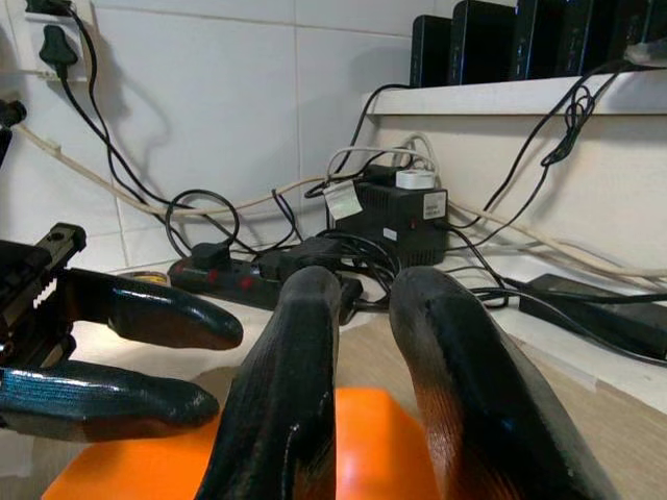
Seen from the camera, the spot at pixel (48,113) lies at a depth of 51.6 centimetres.
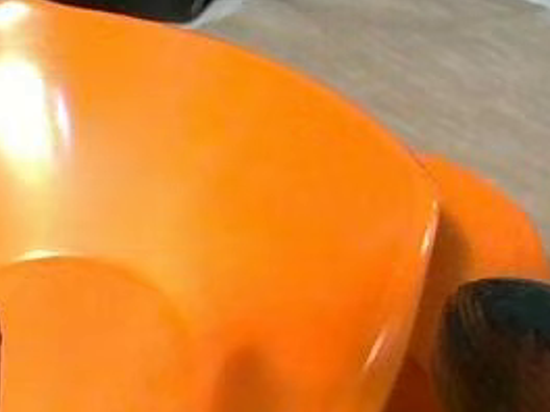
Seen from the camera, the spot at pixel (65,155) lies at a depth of 26.9 centimetres.
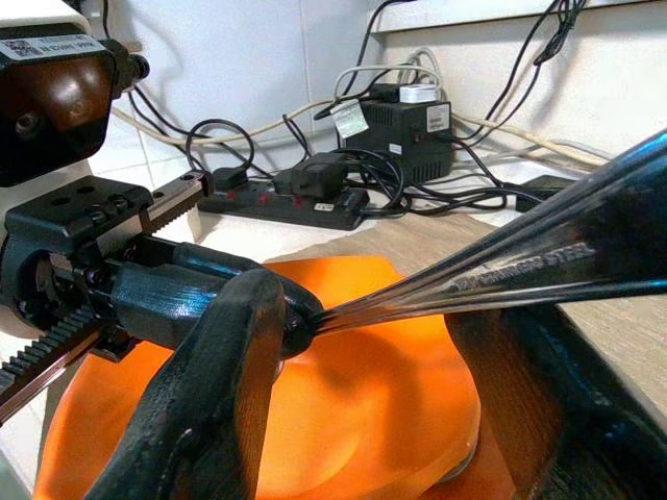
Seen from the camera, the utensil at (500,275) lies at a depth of 6.7 centimetres.
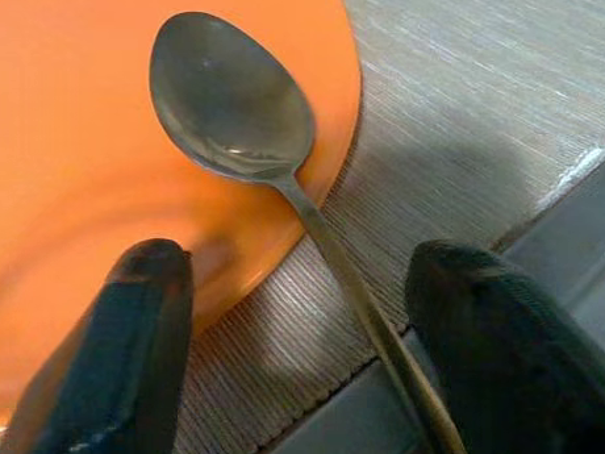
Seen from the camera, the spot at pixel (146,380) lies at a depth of 6.3 centimetres.
